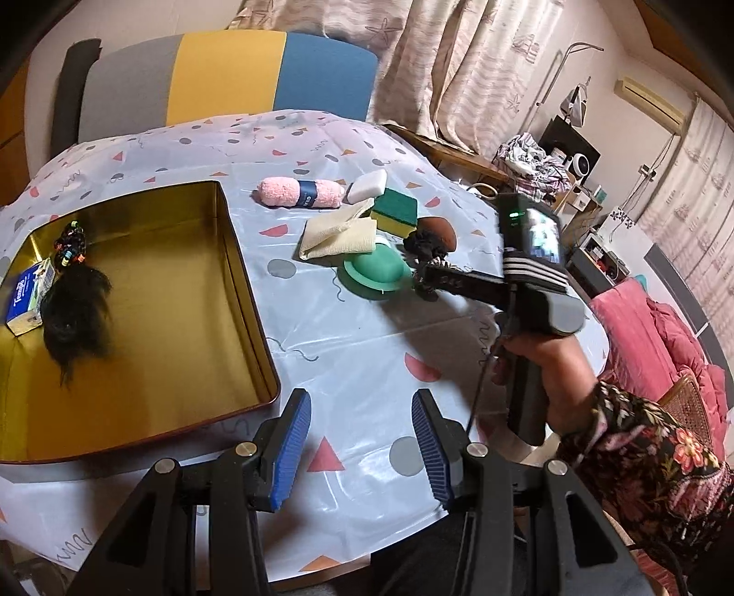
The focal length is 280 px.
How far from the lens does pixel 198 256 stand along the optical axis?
0.829 ft

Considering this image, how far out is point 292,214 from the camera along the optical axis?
35.7 cm

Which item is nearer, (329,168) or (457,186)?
(329,168)

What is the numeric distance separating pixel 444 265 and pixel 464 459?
291 mm

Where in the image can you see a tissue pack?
(28, 294)

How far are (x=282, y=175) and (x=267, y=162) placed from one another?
7.6cm

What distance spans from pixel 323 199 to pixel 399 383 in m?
0.281

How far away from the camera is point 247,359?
0.201 meters

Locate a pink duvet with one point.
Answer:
[652, 330]

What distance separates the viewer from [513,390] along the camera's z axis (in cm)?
21.7

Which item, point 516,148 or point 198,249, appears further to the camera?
point 516,148

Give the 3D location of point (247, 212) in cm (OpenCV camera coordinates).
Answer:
(-14.8, -14.2, 33.1)

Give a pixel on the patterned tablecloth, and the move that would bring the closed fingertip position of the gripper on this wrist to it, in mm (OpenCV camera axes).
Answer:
(358, 339), offset (-2, -17, 118)

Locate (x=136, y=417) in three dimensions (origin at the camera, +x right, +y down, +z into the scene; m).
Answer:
(-0.156, 0.068, 0.142)

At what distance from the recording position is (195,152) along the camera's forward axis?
45.2cm

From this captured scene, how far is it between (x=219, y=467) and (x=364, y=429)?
0.141 metres

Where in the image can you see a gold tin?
(248,294)

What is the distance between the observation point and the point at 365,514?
0.507ft

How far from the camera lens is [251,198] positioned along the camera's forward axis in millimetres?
353

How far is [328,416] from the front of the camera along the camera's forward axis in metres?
0.193

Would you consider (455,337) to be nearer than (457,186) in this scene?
Yes
